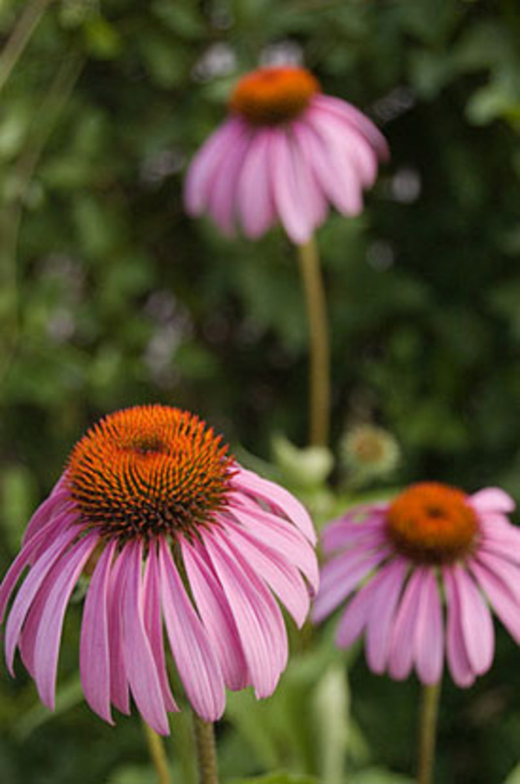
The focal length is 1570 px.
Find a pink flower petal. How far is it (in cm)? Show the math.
Pixel: (140, 643)
Edge pixels: (126, 545), (156, 732)
Size in the image = sqrt((156 - 126)^2 + (732 - 545)^2) = 189 px
Actual size: about 3.9 cm
Distance = focal length * actual size / size in the image = 1570 * 3.9 / 189 = 32.4 cm
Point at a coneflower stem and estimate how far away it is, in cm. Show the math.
Pixel: (316, 343)
Edge pixels: (312, 236), (323, 445)
Size in the image = sqrt((323 - 312)^2 + (445 - 236)^2) = 209 px
Actual size: about 7.7 cm
Distance = focal length * actual size / size in the image = 1570 * 7.7 / 209 = 57.8 cm
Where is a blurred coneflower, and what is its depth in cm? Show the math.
Pixel: (288, 185)
Edge pixels: (276, 66), (323, 445)
Size in the image = sqrt((323 - 276)^2 + (445 - 66)^2) = 382 px
Actual size: about 13.1 cm
Distance = focal length * actual size / size in the image = 1570 * 13.1 / 382 = 53.8 cm
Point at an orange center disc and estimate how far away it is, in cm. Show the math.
Pixel: (149, 473)
Edge pixels: (69, 481), (231, 463)
Size in the image = sqrt((231 - 69)^2 + (481 - 463)^2) = 163 px
Actual size: about 3.6 cm
Distance = focal length * actual size / size in the image = 1570 * 3.6 / 163 = 34.7 cm
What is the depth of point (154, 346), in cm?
68.8
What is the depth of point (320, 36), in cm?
60.2
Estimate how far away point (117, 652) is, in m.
0.33
